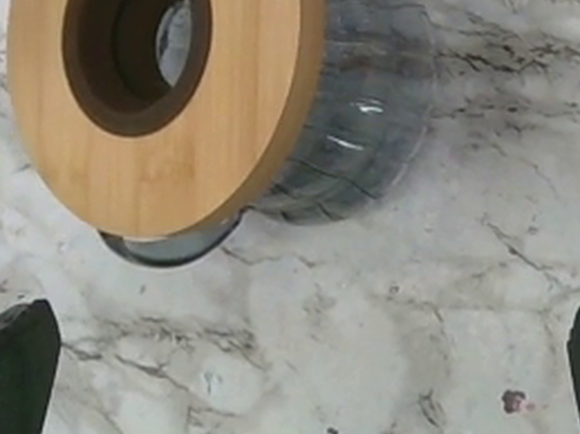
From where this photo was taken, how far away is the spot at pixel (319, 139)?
The spot at pixel (319, 139) lies at roughly 11.3in from the camera.
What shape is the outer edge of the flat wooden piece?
Round, like a disc
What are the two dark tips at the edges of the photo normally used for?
Gripping and picking things up
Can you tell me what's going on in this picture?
A clear container topped with a wooden ring around a dark opening is seen from above on a marble-patterned surface, with dark gripper tips at the lower edges.
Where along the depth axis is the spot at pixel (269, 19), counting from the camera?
From the lens, the spot at pixel (269, 19) is about 9.1in away.
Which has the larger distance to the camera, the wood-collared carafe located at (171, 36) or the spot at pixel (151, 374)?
Of the pair the wood-collared carafe located at (171, 36) and the spot at pixel (151, 374), the one farther out is the spot at pixel (151, 374).
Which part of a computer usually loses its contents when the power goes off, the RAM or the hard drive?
The RAM
